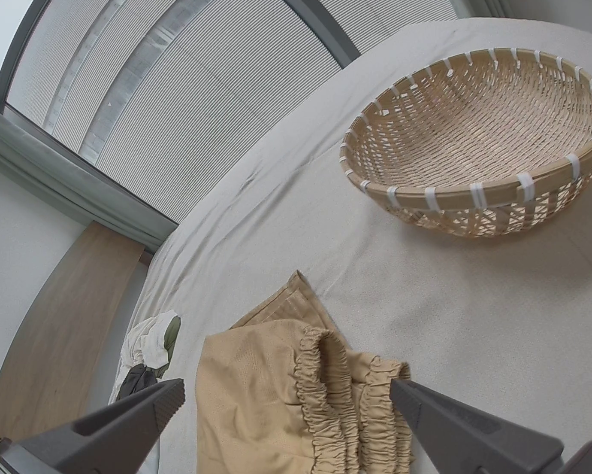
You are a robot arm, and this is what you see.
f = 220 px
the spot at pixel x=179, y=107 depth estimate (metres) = 1.003
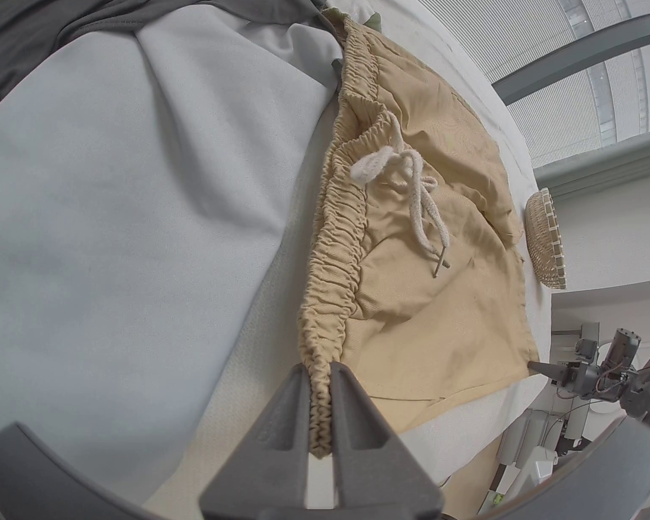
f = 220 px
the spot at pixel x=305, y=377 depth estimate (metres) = 0.077
